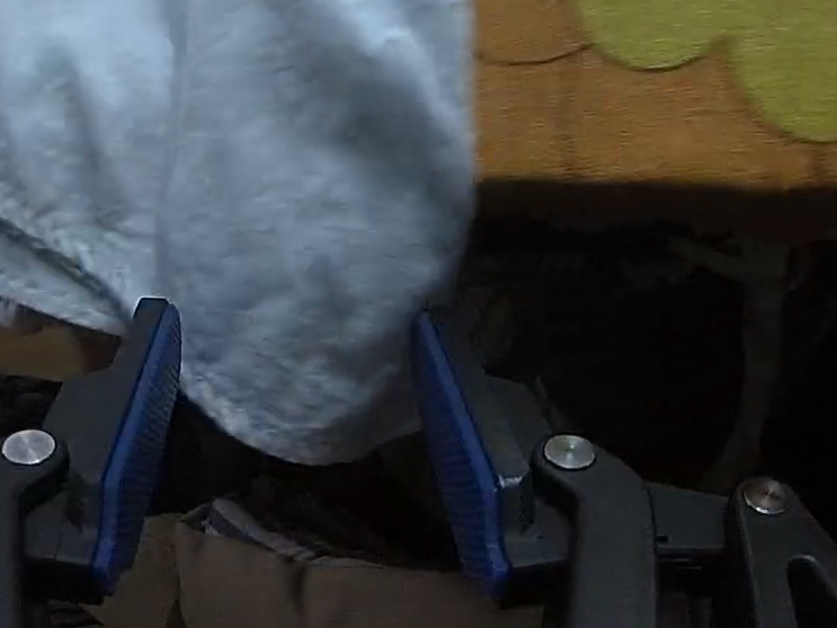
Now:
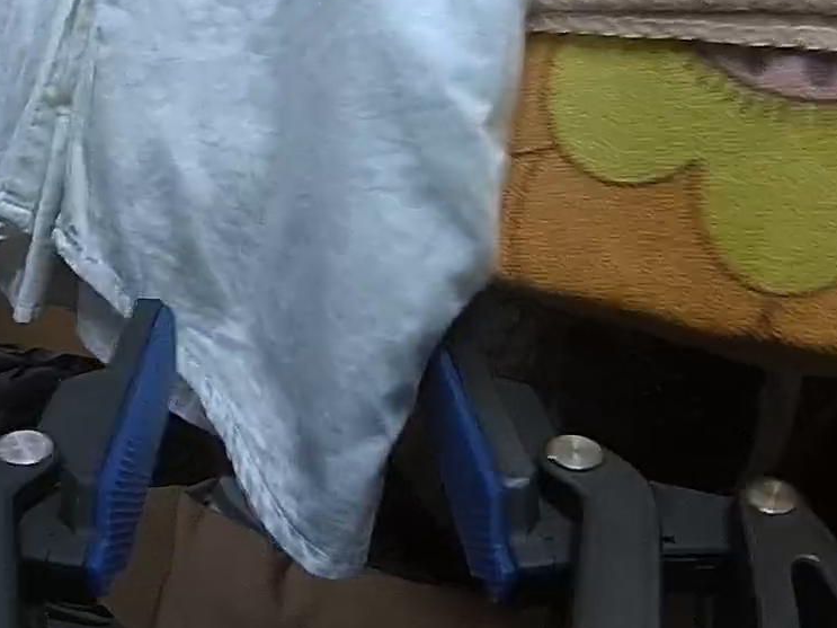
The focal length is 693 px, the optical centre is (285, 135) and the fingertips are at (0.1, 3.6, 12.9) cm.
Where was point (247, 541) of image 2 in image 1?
[255, 560]
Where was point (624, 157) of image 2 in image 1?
[659, 44]
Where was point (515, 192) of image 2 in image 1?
[553, 97]
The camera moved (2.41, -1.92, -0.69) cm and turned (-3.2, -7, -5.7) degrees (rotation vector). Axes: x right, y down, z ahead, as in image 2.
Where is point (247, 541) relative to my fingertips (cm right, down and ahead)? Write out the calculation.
Match in image 1: (255, 560)
Lens distortion: significant, but it mostly cancels in the depth
With the camera's turn undone = (255, 560) rotated by (3.2, 7, 5.7) degrees = (300, 507)
Parallax in x = 300 - 247 = 53 px
Pixels from centre = 300 - 285 = 15 px
Depth = (focal length × move right - pixels from centre × move ahead) / parallax = (693 × 2.41 - 15 × (-0.69)) / 53 = (1670.13 - (-10.35)) / 53 = 1680.48 / 53 = 31.7 cm
Right of the camera ≈ -2.0 cm
Down from the camera ≈ 21.3 cm
From the fingertips = (right, down, depth) - fingertips = (-2.0, 21.3, 31.7) - (0.1, 3.6, 12.9) = (-2.1, 17.7, 18.8) cm
Between the fingers? no
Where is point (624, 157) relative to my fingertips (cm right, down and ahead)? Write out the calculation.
Match in image 1: (659, 44)
Lens distortion: too large to triangulate
Estimated depth ≈ 11.1 cm
Right of the camera ≈ 6.0 cm
Down from the camera ≈ 0.4 cm
From the fingertips = (right, down, depth) - fingertips = (6.0, 0.4, 11.1) - (0.1, 3.6, 12.9) = (5.9, -3.2, -1.8) cm
Between the fingers? no
